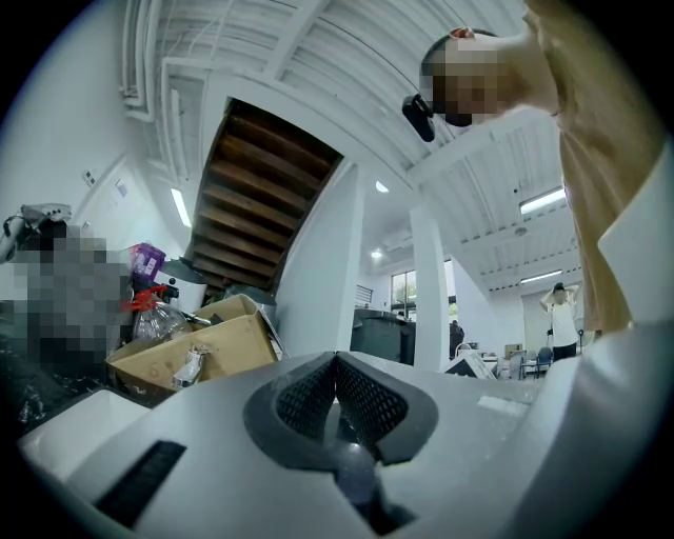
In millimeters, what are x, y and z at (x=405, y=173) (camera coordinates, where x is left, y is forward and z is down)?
(-760, 1540, -1090)

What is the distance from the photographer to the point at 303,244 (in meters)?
2.14

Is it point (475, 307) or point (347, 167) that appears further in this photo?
point (475, 307)

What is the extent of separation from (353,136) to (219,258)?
225.3cm

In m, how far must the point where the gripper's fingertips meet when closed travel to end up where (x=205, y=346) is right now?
0.47

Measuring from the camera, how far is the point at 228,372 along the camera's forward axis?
0.36 metres

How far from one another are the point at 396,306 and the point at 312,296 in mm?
6360

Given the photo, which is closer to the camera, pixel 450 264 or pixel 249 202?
pixel 249 202

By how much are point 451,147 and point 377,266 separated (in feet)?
21.16

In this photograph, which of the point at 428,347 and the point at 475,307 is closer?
the point at 428,347

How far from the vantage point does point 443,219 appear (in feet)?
7.33

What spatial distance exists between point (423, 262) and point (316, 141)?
68.15 inches

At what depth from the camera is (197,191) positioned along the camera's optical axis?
1395mm

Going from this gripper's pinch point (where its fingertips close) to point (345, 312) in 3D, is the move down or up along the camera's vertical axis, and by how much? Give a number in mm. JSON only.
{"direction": "down", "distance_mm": 198}

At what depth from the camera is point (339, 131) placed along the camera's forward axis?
1.16 metres

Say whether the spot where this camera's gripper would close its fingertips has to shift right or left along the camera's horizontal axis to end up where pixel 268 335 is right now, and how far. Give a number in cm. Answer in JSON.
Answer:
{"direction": "left", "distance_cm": 22.3}

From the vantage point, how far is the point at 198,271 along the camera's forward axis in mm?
1977

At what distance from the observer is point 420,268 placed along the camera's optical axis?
5.032 feet

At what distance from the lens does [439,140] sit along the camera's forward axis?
123.1cm

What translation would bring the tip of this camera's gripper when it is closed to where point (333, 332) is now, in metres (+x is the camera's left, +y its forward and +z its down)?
(0.036, 0.804, 0.318)

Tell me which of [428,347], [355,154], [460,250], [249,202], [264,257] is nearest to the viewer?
[428,347]

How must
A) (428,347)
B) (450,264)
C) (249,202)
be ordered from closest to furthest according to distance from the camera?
(428,347) → (249,202) → (450,264)

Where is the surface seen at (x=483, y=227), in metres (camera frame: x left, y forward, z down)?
(-2.567, 2.171, -0.747)

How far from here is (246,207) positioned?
5.441 ft

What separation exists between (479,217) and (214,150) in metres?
3.69

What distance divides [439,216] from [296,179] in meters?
2.14

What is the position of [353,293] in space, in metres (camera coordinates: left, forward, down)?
(-0.097, 0.999, 0.147)
